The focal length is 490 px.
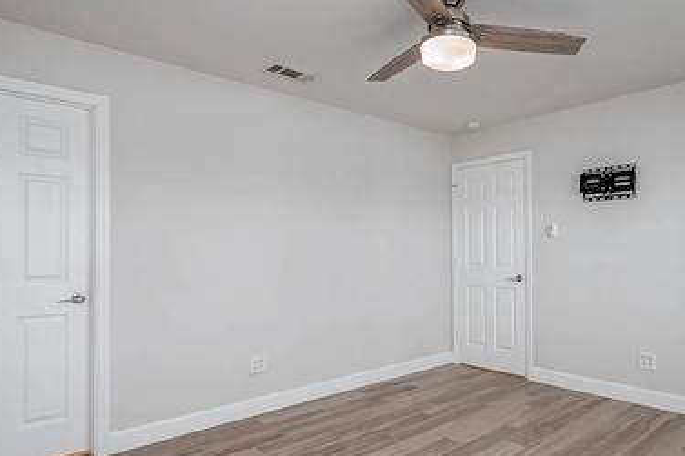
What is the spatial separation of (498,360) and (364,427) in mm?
1932

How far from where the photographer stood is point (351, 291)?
455 centimetres

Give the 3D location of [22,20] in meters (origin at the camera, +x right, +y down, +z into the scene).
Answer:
(-1.75, -1.16, 3.13)

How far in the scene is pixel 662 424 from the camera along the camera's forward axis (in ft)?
10.4

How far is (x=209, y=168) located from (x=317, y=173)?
0.93 metres

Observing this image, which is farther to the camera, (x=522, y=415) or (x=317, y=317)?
(x=317, y=317)

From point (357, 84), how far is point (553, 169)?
1.99m

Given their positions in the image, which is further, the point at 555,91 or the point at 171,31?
the point at 555,91

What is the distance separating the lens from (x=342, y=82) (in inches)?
150

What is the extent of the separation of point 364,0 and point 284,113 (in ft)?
5.72

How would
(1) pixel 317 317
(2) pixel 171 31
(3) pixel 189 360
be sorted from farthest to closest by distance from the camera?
(1) pixel 317 317 > (3) pixel 189 360 > (2) pixel 171 31

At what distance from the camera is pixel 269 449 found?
127 inches

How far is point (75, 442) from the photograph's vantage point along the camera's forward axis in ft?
10.9

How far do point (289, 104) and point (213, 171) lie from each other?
89 centimetres

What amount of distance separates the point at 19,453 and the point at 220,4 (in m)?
2.81

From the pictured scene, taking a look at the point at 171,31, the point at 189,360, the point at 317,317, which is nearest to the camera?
the point at 171,31

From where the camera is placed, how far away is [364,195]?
4.67 meters

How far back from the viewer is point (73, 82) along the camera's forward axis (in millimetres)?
3343

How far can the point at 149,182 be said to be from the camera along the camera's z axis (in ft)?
11.7

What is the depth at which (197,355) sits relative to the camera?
369 centimetres

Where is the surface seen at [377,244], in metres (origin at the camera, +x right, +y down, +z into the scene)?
(0.38, 0.16, 4.76)

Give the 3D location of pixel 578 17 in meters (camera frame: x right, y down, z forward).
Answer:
(1.31, -1.16, 2.52)

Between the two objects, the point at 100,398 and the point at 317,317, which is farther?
the point at 317,317
